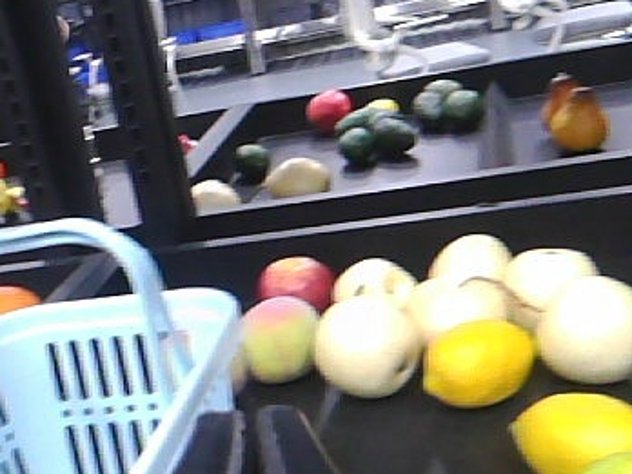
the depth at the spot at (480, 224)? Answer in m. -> approximately 0.928m
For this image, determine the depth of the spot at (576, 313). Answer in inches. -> approximately 26.9in
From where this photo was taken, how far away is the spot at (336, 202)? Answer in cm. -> approximately 104.9cm
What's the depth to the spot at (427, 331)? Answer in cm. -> approximately 73.6cm
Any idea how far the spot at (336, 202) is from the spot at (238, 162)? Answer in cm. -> approximately 44.1cm
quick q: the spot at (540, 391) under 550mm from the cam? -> nope
